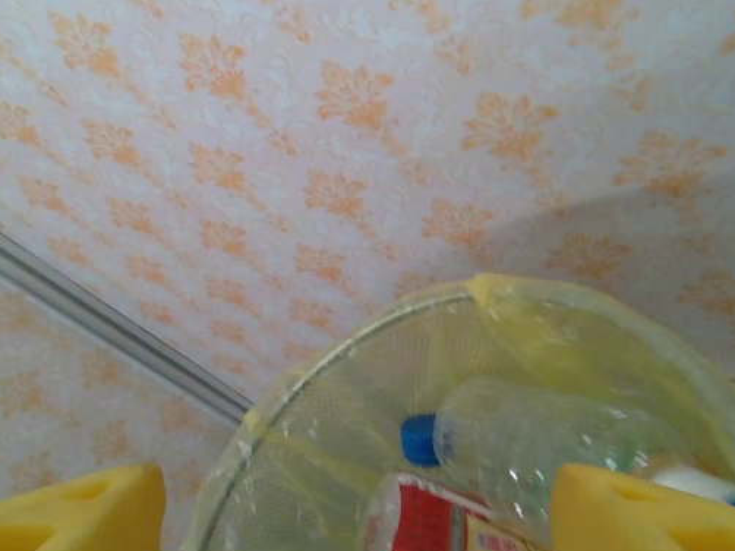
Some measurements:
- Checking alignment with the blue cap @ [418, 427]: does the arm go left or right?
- Right!
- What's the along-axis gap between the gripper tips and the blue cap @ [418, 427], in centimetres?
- 18.9 cm more.
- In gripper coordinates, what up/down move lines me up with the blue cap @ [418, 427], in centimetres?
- Move 15.0 cm down.
